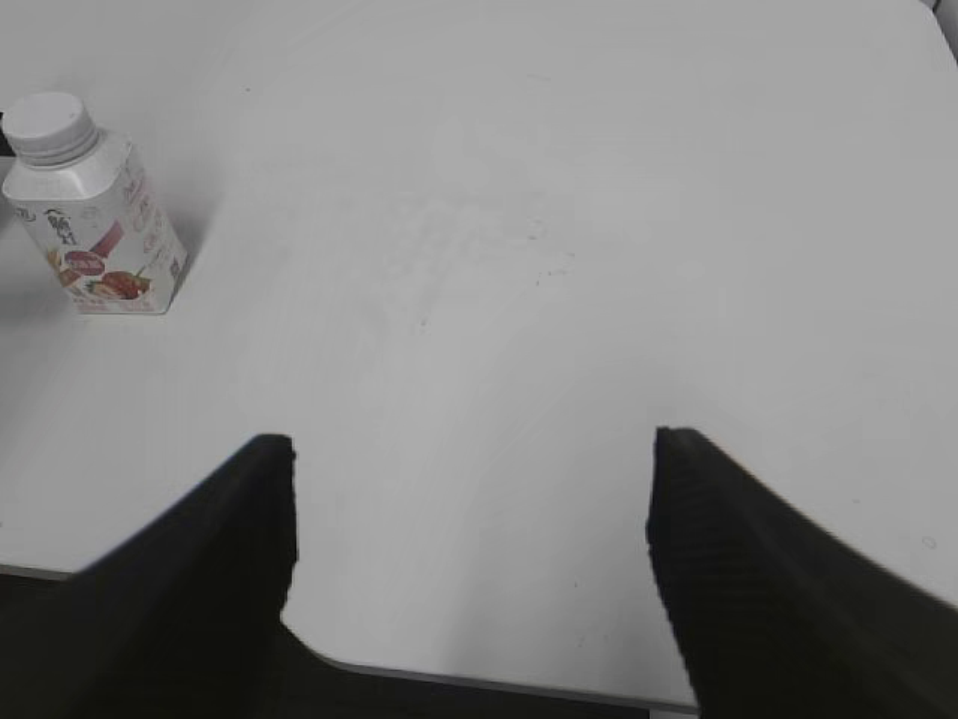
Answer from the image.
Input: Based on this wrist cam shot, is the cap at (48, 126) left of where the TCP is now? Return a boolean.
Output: true
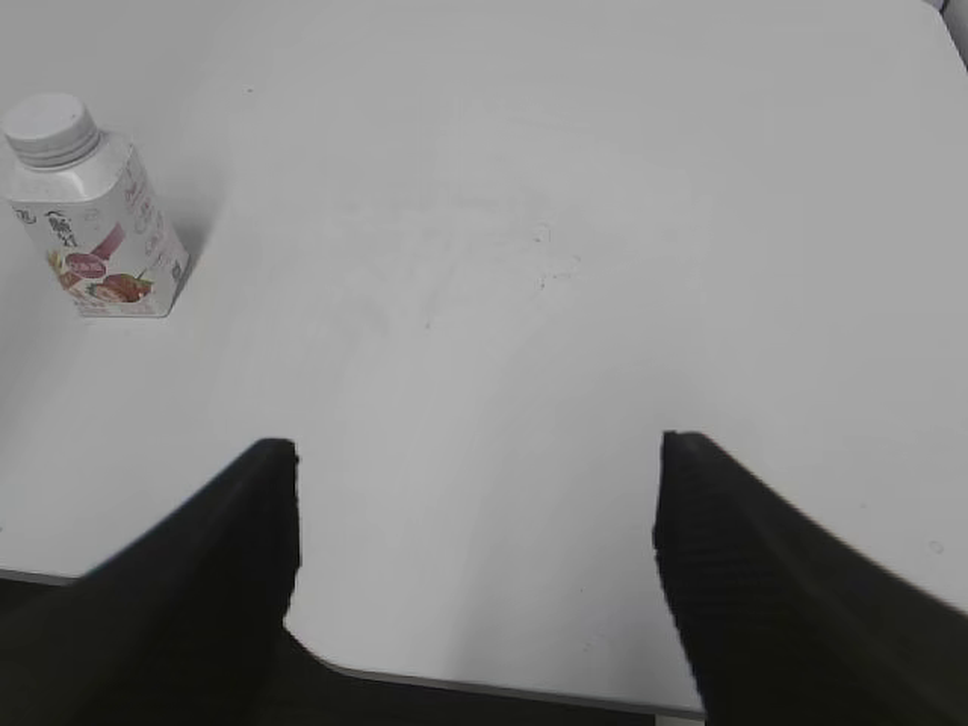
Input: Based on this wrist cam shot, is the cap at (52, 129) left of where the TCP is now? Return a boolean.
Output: true
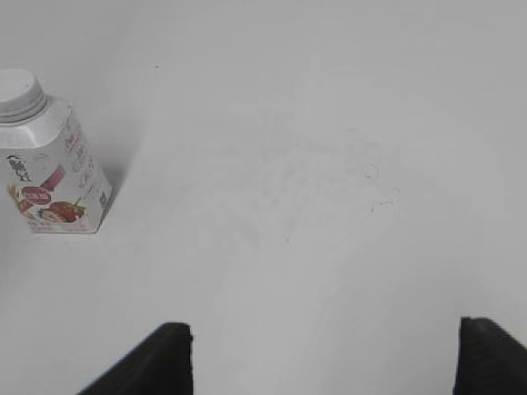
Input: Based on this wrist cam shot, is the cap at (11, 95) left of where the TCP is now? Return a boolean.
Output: true
